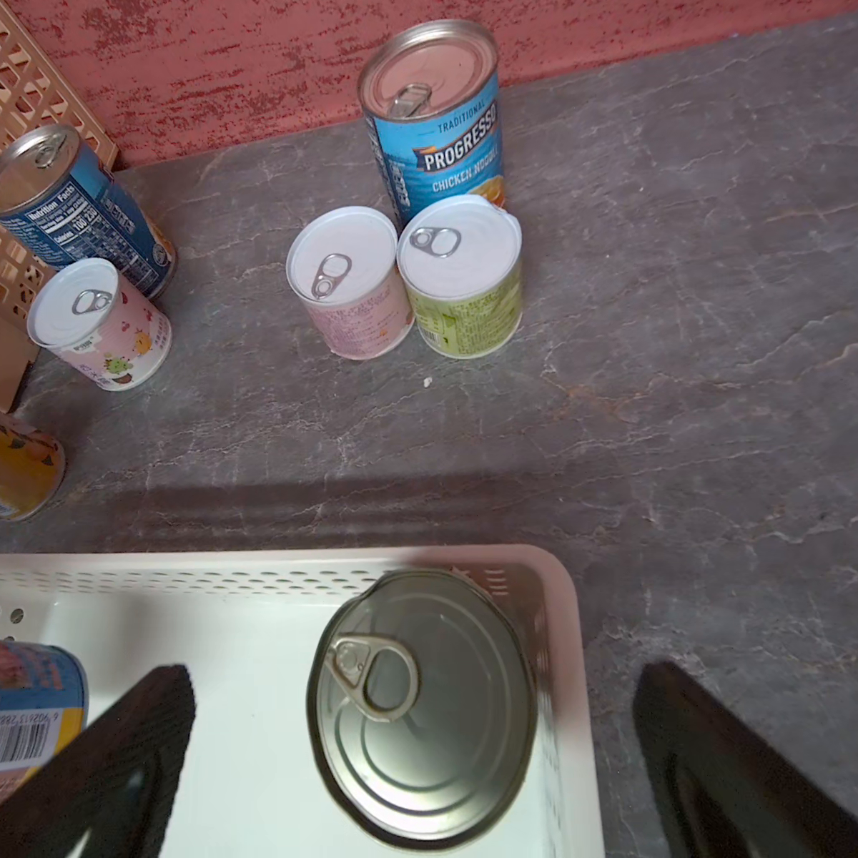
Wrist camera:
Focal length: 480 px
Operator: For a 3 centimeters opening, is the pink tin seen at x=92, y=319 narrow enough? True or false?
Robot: False.
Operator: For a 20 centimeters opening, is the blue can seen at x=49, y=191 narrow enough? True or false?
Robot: True.
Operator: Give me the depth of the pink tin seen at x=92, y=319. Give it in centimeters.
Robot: Approximately 34.2 centimeters.
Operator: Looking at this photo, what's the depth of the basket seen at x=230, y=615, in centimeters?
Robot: Approximately 29.0 centimeters.
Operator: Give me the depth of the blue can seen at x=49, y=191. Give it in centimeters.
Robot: Approximately 33.2 centimeters.
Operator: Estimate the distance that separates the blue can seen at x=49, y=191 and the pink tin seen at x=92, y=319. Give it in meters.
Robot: Approximately 0.085 meters.
